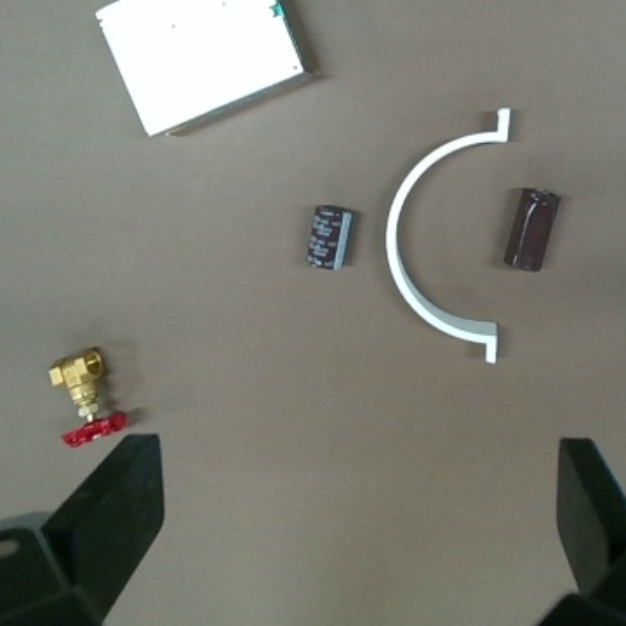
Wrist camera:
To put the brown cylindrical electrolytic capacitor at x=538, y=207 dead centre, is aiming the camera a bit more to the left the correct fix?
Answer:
No
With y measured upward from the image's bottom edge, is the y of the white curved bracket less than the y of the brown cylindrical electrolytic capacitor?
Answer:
Yes
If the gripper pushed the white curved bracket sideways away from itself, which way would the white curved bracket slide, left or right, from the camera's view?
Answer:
Right
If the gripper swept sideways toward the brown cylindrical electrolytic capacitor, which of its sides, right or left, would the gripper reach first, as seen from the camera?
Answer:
Left
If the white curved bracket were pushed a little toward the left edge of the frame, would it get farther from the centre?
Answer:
No
